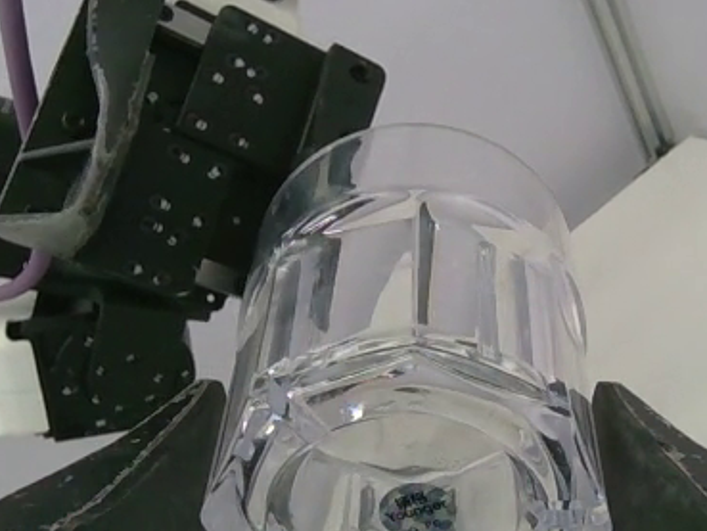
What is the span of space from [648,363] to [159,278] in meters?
0.46

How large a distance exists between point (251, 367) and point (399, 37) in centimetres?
64.4

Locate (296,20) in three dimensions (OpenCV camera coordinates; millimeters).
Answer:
(-21, -92, 289)

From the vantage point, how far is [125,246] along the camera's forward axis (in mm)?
243

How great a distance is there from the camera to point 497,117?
30.74 inches

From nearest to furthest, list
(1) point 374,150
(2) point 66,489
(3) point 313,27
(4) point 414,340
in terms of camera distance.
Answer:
1. (2) point 66,489
2. (4) point 414,340
3. (1) point 374,150
4. (3) point 313,27

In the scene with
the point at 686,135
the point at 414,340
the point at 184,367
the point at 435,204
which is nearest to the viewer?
the point at 414,340

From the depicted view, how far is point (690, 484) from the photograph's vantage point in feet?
0.29

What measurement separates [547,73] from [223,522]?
74.2 cm

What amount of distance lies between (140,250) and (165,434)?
0.456 ft

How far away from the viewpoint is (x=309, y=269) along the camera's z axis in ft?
0.46

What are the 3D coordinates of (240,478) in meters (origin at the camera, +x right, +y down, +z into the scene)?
(-0.017, 0.033, 0.118)

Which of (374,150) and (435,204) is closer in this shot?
(435,204)

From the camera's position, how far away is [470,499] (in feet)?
0.39

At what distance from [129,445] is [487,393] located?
53 millimetres

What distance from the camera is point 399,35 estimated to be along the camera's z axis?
2.374ft

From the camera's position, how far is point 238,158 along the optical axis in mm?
252

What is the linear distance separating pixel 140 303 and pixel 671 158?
647 mm

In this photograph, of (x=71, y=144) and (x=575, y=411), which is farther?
(x=71, y=144)

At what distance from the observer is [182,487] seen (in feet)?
0.35

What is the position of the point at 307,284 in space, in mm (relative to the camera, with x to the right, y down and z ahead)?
(-8, 4, 136)

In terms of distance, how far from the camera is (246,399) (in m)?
0.12

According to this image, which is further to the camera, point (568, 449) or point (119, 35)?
point (119, 35)
